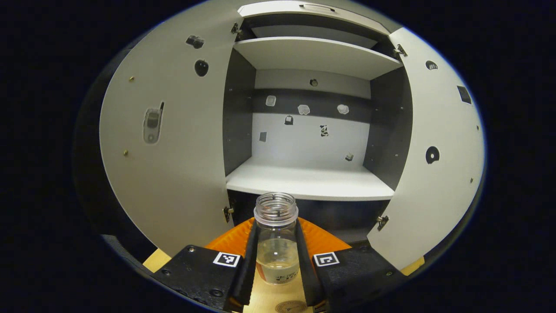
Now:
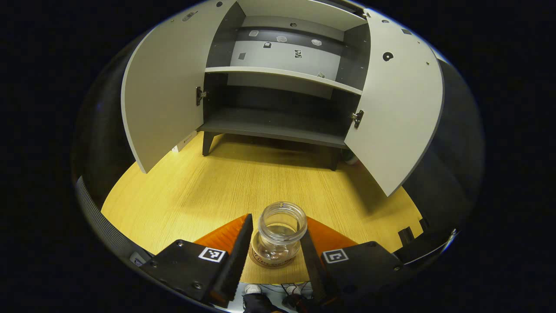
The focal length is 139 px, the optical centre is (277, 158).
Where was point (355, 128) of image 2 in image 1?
[378, 229]
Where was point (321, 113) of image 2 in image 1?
hidden
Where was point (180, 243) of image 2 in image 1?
on the gripper
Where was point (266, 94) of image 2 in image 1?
hidden
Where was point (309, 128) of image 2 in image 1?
[337, 227]
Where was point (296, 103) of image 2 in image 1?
hidden
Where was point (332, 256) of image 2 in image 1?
on the gripper
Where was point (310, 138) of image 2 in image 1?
hidden
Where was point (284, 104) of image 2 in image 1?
hidden
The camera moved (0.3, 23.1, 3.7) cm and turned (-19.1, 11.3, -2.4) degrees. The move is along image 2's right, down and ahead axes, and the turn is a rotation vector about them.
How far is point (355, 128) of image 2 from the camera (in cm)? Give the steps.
In image 1: (378, 229)
Lens distortion: too large to triangulate
Estimated depth ≈ 32.4 cm
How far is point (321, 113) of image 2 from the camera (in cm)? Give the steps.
In image 1: hidden, so can't triangulate
Estimated depth ≈ 56.3 cm
